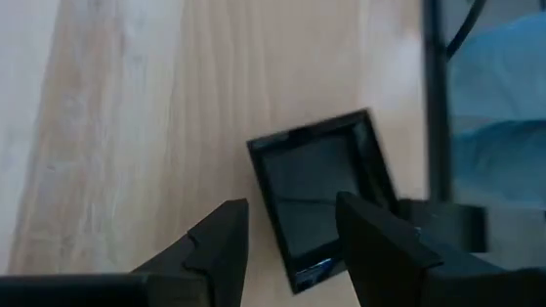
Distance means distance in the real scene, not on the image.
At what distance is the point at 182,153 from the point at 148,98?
0.090ft

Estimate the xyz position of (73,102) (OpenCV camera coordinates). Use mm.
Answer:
(-79, -20, 121)

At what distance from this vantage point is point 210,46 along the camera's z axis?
14.6 cm

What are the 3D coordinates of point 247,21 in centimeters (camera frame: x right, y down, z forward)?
(-1.3, -6.5, 15.5)

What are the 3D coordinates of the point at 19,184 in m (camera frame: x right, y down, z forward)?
(-0.092, 0.011, 0.110)

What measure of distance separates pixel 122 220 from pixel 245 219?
5.9cm

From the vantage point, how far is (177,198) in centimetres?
13.1

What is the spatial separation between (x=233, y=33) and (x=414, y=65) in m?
0.114

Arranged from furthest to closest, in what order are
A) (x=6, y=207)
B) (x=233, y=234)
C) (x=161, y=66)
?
(x=161, y=66) > (x=6, y=207) > (x=233, y=234)

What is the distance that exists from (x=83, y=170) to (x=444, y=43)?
0.214 meters

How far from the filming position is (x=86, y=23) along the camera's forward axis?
0.126 m

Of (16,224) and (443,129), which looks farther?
(443,129)

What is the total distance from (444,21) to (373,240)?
177 millimetres

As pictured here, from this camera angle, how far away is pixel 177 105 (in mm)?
136

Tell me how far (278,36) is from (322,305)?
0.436 ft

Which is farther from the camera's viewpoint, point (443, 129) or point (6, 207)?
point (443, 129)

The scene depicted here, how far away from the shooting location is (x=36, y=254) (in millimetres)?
109

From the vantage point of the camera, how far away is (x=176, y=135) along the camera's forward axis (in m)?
0.134

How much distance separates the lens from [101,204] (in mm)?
120

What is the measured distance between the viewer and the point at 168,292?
0.041 meters

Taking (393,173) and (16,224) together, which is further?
(393,173)

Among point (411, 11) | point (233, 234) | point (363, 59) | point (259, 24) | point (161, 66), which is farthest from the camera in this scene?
point (411, 11)

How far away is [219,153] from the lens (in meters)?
0.141
